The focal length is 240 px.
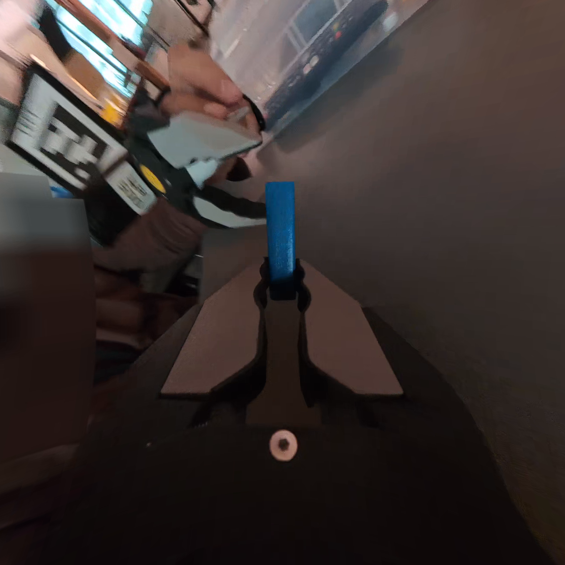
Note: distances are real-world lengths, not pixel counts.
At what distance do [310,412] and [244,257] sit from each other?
0.19m

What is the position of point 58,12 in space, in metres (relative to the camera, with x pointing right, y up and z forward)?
(-3.754, 4.529, 3.976)

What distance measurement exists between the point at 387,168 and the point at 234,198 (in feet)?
0.42

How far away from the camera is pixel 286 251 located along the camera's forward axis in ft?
0.40

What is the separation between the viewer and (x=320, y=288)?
106 mm

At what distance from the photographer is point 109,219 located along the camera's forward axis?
0.677 feet

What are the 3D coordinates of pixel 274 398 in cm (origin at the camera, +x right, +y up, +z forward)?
(-0.7, -9.7, 19.9)

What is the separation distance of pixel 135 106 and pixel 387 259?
9.511ft

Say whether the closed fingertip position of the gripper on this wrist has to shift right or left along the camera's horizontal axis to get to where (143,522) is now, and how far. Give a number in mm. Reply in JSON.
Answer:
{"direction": "left", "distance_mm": 23}

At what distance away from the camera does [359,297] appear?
175mm

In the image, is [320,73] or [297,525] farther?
[320,73]

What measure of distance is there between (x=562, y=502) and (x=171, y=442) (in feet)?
0.48

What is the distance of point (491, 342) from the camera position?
119 mm

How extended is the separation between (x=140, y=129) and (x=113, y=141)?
664mm

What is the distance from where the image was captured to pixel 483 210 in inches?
5.50

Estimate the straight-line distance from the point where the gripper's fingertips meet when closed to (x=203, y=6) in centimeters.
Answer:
688.6

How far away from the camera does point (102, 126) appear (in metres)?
0.64

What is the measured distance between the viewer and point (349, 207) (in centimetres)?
20.8

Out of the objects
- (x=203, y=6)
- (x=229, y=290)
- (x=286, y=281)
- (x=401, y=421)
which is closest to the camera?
(x=401, y=421)

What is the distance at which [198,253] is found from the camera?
1.733 ft

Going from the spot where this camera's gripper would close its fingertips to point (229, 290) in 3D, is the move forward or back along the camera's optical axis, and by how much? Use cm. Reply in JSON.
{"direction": "back", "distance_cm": 4.9}

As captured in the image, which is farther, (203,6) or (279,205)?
(203,6)

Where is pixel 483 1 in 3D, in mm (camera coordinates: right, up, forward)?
(156, 218, 184)

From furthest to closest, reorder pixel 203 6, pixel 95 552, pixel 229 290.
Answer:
pixel 203 6 > pixel 229 290 > pixel 95 552

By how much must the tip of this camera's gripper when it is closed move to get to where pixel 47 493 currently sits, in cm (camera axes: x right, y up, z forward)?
(-26.2, -25.0, 11.2)

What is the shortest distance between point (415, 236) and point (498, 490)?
144 mm

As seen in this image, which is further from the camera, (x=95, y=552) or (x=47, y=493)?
(x=47, y=493)
